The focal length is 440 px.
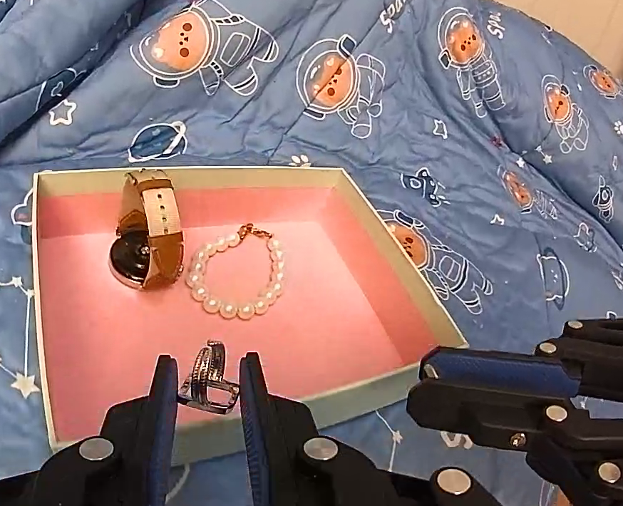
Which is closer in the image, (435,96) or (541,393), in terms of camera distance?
(541,393)

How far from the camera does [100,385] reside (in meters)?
0.179

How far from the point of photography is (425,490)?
0.248 feet

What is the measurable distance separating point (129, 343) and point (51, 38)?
205mm

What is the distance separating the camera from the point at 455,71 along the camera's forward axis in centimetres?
45.9

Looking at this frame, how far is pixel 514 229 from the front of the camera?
0.443 meters

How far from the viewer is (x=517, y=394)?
0.390 feet

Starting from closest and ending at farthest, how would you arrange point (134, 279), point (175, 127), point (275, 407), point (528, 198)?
point (275, 407) → point (134, 279) → point (175, 127) → point (528, 198)

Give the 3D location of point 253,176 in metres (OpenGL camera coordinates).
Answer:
(-0.035, 0.048, -0.267)

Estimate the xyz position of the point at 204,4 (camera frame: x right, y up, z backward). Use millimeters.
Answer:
(-73, 191, -289)

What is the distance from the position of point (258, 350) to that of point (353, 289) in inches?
3.47

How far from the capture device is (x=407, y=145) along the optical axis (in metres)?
0.443

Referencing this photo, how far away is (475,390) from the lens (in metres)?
0.125

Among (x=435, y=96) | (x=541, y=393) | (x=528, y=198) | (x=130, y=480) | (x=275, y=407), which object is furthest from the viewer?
(x=528, y=198)

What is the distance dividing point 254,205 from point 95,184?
0.106 meters

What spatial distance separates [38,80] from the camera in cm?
22.7

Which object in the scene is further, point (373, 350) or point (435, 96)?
point (435, 96)

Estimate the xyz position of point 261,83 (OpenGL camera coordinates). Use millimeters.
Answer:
(-37, 141, -342)

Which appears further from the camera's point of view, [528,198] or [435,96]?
[528,198]

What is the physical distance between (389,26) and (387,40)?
0.053ft

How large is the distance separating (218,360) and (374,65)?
35.4 cm

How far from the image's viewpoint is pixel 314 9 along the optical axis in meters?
0.335

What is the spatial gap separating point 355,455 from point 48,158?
11.40 inches
